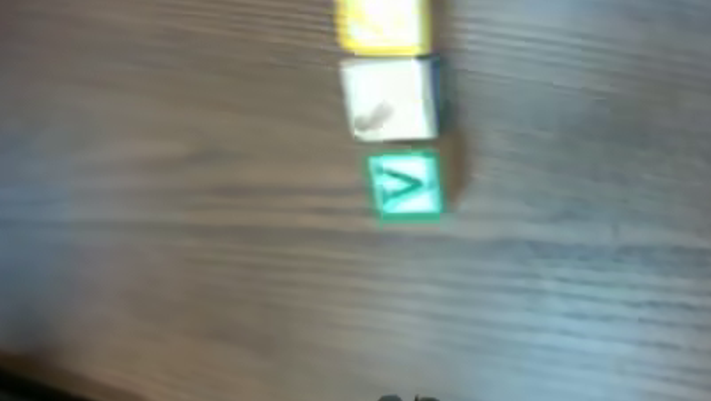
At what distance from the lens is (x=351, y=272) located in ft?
0.948

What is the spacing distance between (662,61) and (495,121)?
0.065 metres

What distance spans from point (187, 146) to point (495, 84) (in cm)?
16.2

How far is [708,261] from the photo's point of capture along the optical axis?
0.214 meters

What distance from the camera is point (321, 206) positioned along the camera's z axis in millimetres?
282

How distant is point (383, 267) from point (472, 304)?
46 millimetres

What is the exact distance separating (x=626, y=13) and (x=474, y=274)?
0.125m

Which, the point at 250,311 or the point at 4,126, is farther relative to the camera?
the point at 4,126

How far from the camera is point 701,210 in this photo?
20.9 centimetres

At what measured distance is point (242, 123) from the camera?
11.20 inches

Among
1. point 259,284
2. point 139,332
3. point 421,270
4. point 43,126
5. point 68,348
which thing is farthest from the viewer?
point 68,348

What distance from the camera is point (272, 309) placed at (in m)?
0.320

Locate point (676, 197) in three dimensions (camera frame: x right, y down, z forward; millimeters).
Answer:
(124, -1, 212)

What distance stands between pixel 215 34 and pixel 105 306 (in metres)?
0.202

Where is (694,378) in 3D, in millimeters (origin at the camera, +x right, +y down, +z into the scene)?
(146, 77, 233)

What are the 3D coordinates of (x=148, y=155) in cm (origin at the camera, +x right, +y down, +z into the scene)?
(-10.9, -2.4, 31.7)

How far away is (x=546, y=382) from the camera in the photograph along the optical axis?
0.264 meters

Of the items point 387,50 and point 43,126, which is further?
point 43,126

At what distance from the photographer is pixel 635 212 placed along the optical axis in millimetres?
220

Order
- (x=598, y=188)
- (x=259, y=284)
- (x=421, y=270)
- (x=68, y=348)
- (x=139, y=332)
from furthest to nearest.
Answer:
(x=68, y=348) → (x=139, y=332) → (x=259, y=284) → (x=421, y=270) → (x=598, y=188)

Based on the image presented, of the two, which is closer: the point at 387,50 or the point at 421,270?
the point at 387,50

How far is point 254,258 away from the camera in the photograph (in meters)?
0.312

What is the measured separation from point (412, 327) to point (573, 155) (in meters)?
0.118
